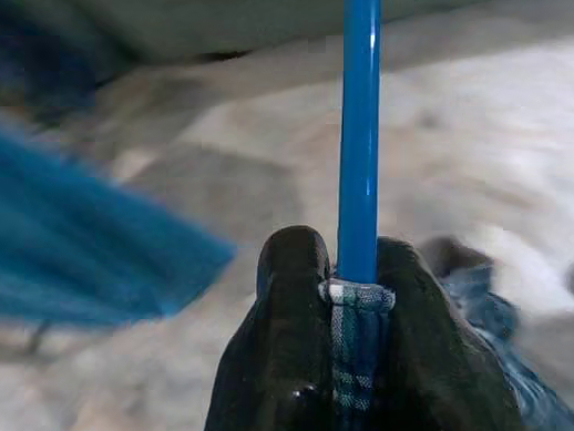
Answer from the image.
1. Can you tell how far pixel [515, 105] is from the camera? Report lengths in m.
Close to 0.850 meters.
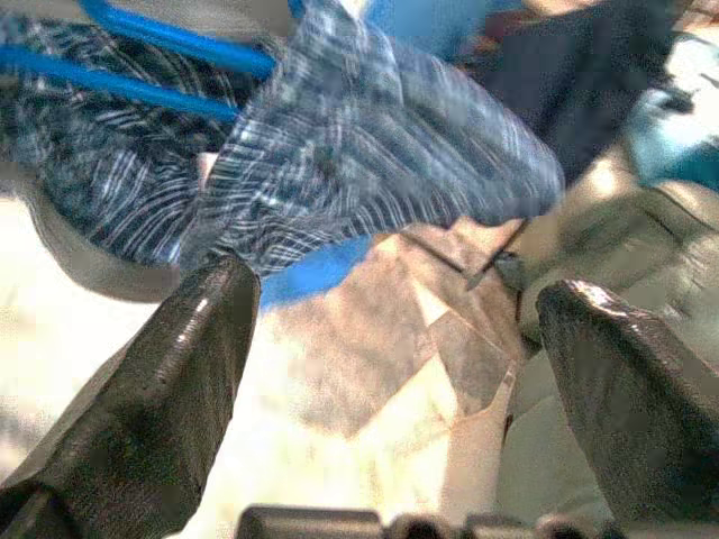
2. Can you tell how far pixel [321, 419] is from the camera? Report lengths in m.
Close to 0.870 meters.
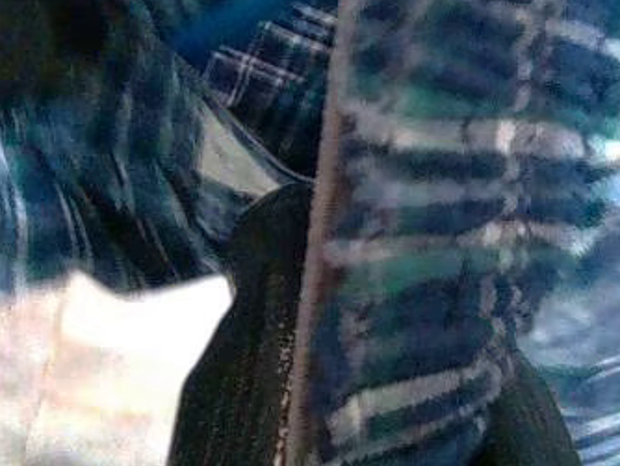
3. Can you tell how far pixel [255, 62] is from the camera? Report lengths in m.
Close to 0.125 meters.
